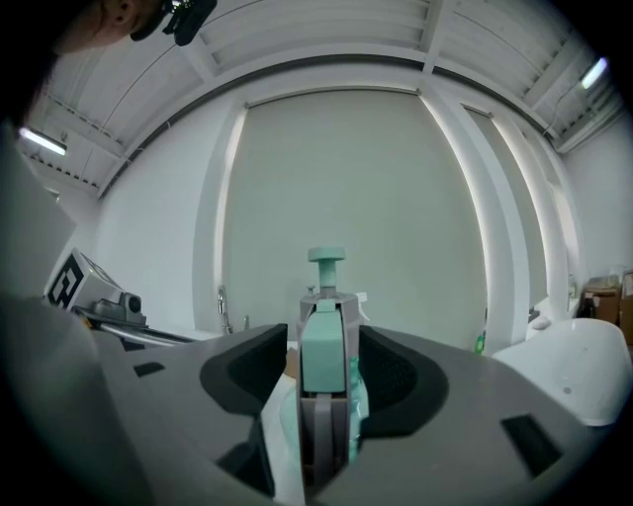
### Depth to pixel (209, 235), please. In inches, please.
27.7 in.

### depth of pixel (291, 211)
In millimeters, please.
755 mm.

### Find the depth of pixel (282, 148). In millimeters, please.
827 mm.

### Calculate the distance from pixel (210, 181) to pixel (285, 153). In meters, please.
0.477 m.

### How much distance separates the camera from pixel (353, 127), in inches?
31.5 in.

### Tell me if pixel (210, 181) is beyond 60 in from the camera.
Nope.

